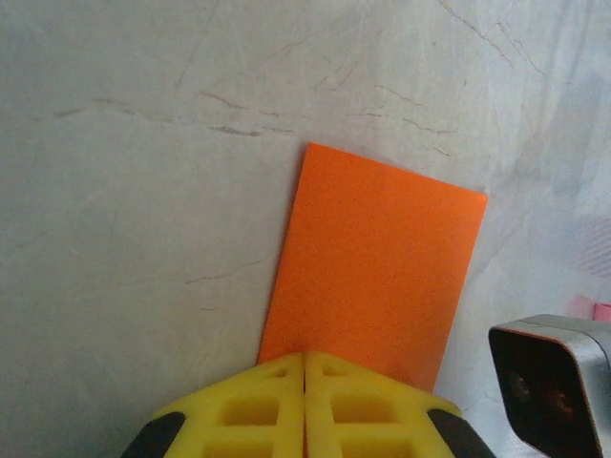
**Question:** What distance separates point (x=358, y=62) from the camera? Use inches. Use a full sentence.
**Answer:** The z-distance from the camera to point (x=358, y=62) is 3.2 in.

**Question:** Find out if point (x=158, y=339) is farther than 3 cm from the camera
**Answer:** Yep.

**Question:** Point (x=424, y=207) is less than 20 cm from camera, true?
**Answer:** Yep.

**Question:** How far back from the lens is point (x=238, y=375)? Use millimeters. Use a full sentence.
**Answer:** From the viewpoint of this photo, point (x=238, y=375) is 77 mm away.

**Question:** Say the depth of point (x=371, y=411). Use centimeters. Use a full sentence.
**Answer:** From where the picture was taken, point (x=371, y=411) is about 7.2 cm away.

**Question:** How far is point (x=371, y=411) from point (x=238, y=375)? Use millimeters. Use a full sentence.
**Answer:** The Euclidean distance from point (x=371, y=411) to point (x=238, y=375) measures 27 mm.

